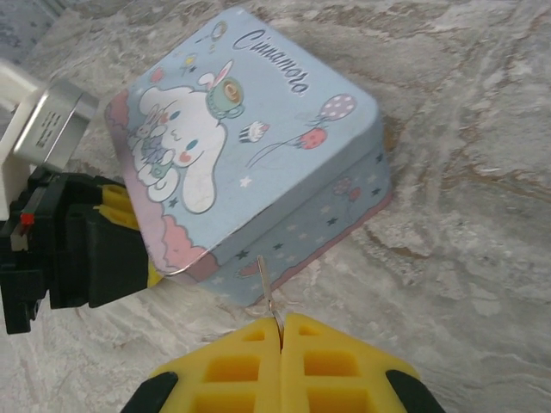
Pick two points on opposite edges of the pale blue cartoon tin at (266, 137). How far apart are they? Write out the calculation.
Real size ≈ 12.3 cm
Opposite edges: (142, 234), (343, 78)
Size in pixels = √((343 - 142)² + (234 - 78)²) = 254 px
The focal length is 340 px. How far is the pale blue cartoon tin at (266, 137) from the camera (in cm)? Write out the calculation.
Depth = focal length × real size / size in pixels = 340 × 12.3 / 254 = 16.5 cm
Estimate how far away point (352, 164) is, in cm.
15.5
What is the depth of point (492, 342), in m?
0.152
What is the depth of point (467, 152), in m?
0.202
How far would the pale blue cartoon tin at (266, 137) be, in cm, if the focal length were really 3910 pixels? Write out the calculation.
Depth = focal length × real size / size in pixels = 3910 × 12.3 / 254 = 189.3 cm
